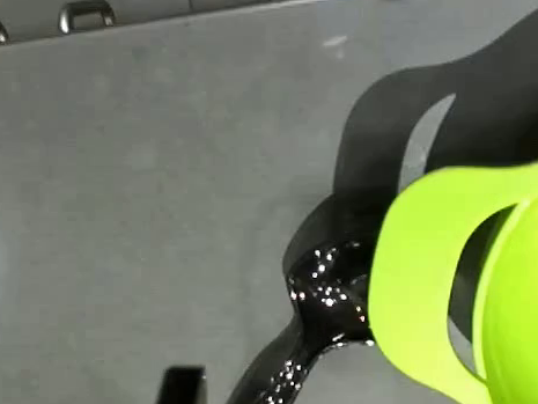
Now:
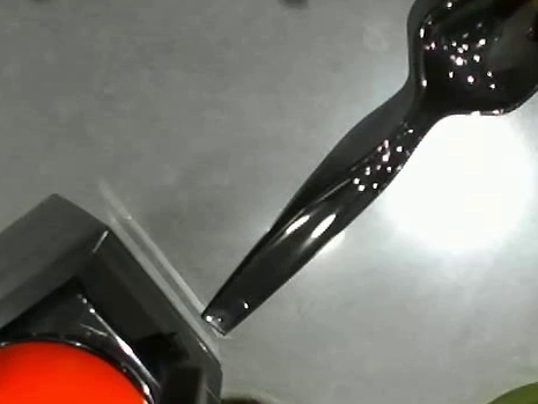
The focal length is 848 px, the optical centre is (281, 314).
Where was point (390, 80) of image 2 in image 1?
[278, 317]
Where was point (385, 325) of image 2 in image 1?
out of view
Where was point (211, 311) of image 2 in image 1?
out of view
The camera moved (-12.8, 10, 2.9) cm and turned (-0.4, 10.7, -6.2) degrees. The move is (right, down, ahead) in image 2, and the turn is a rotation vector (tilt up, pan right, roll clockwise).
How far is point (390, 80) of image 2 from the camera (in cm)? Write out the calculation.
Same point in image 1: (278, 317)
Lens distortion: small
Without the rotation = (278, 317) rotated by (0.4, -10.7, 6.2) degrees = (118, 302)
Parallax in x = 118 - 390 = -272 px
Pixels from centre = 118 - 281 = -163 px
Depth = (focal length * move right - pixels from centre * move ahead) / parallax = (848 * (-12.8) - (-163) * 2.9) / (-272) = (-10854.4 - (-472.7)) / (-272) = -10381.7 / (-272) = 38.2 cm
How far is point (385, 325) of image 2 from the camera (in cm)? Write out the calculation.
Same point in image 1: out of view, so can't triangulate
Estimated depth ≈ 42.9 cm
